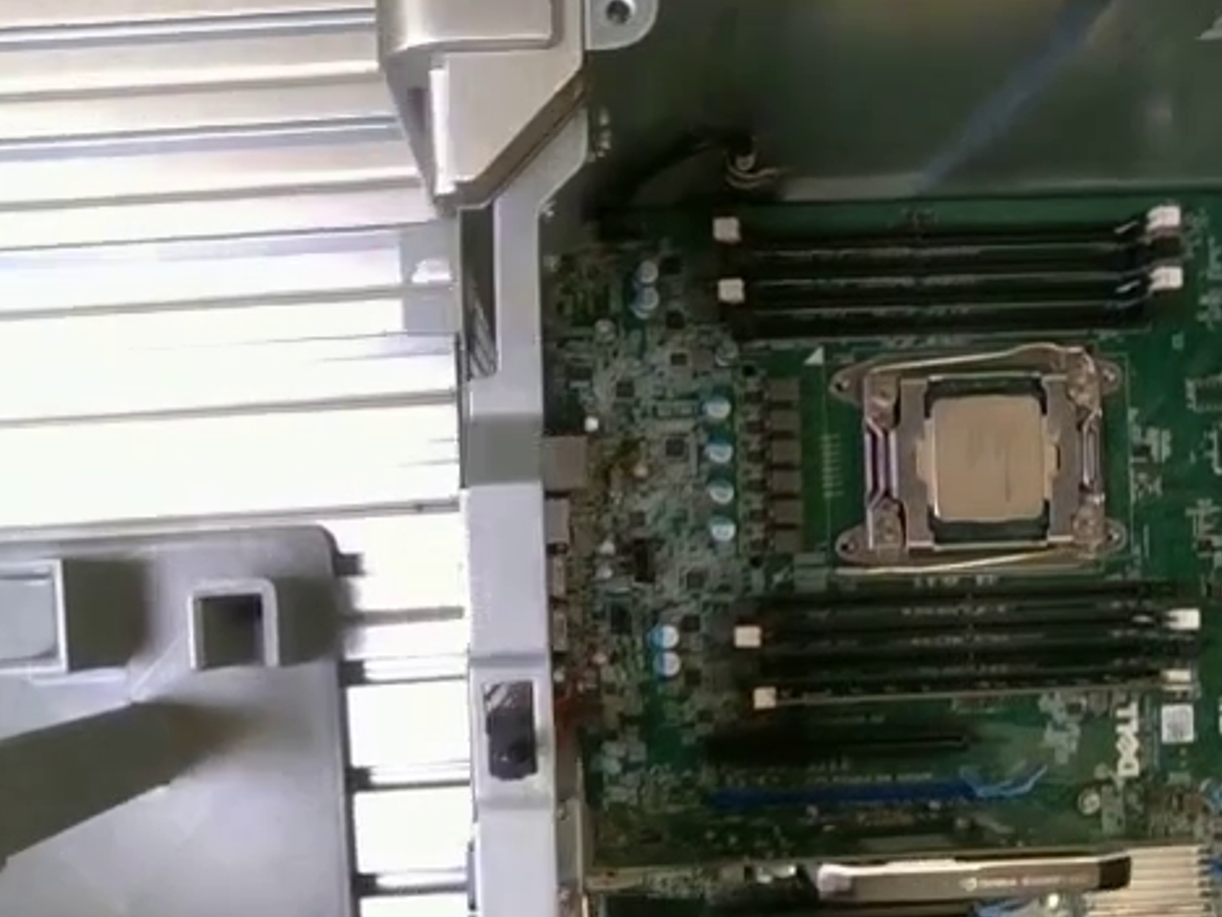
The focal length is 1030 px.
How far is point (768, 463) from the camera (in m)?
0.355
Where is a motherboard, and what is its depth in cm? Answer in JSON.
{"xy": [967, 515], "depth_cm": 35.2}
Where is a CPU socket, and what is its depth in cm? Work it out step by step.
Position in the image: (983, 442)
Endpoints: (865, 461), (1100, 454)
Size in the image = √((1100 - 865)² + (461 - 454)²) = 235 px
Actual size ≈ 8.2 cm
Distance from the camera = focal length × actual size / size in the image = 1030 × 8.2 / 235 = 35.9 cm
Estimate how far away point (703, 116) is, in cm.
29.2
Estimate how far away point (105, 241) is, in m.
0.376
